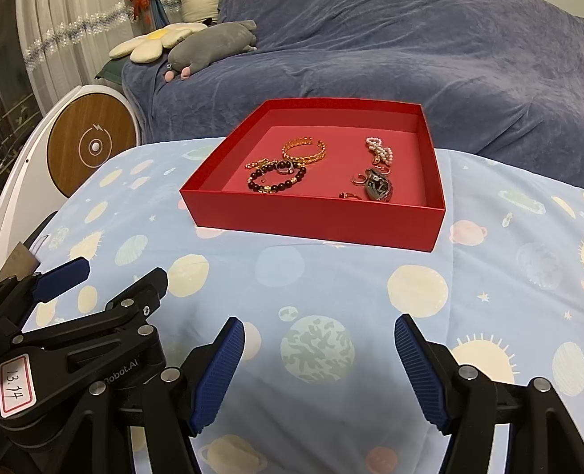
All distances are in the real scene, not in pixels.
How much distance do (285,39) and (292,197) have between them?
1190mm

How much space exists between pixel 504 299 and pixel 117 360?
0.25 m

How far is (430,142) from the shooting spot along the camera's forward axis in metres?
0.25

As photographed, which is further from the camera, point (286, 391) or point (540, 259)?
point (540, 259)

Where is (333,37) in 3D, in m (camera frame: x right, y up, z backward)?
(0.151, 0.847, -0.925)

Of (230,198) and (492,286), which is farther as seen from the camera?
(230,198)

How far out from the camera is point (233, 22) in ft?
3.22

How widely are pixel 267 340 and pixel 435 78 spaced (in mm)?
791

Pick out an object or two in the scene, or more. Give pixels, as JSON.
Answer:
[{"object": "red-bordered sticker", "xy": [15, 385]}]

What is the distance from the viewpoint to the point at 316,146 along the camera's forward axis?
36.4 cm

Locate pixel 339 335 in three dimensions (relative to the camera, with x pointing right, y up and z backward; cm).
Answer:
(3.3, -6.9, -18.2)

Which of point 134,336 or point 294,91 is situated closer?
point 134,336

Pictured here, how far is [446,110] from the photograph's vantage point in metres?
0.61

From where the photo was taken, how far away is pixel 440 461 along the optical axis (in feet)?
0.34

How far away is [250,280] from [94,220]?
304 millimetres

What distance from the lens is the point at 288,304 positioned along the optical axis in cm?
20.6

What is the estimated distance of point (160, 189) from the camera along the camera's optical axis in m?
0.36

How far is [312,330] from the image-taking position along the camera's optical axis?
18.8 cm
